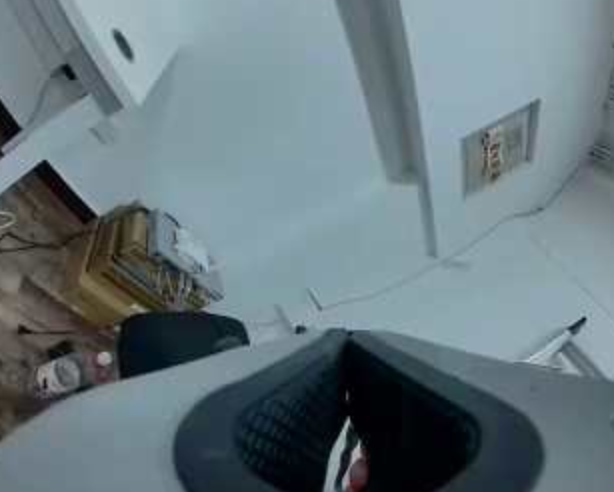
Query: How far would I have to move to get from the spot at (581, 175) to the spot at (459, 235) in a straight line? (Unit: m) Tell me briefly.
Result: About 1.26 m apart.
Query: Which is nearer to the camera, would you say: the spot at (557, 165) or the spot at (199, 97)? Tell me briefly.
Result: Going with the spot at (199, 97).
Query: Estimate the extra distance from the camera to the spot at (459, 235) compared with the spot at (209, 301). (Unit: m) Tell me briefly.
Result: 0.42 m farther.
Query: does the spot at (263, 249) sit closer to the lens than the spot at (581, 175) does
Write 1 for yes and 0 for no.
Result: 1
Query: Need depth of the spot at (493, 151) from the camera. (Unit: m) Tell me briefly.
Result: Close to 1.35 m.
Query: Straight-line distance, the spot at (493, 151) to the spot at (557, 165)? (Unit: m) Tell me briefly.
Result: They're about 0.73 m apart.
